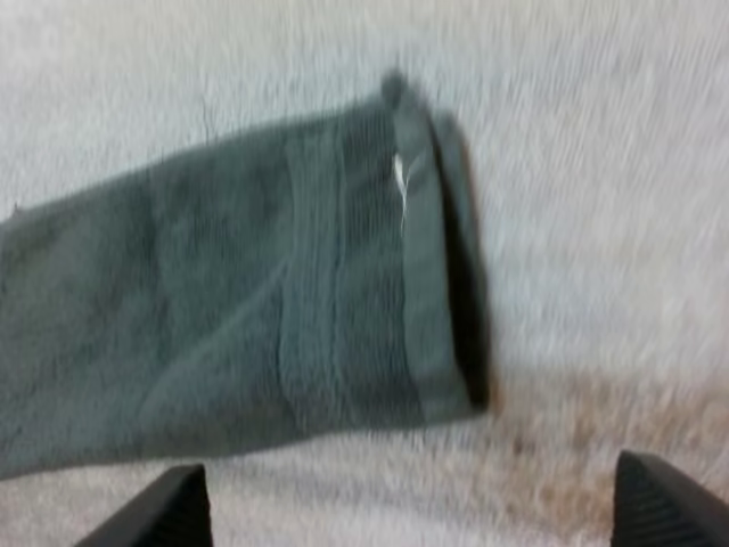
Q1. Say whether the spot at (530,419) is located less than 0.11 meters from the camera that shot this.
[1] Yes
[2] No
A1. [2]

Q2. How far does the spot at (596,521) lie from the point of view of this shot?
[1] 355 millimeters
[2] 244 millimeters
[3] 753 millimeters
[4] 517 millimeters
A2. [2]

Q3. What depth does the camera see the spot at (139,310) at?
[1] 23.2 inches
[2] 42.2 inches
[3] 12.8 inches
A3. [3]

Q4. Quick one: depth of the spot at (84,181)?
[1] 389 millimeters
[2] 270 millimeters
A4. [1]

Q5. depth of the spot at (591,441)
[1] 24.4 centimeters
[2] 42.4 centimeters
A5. [1]

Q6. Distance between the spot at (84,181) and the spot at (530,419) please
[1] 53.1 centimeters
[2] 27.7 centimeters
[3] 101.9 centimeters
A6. [2]

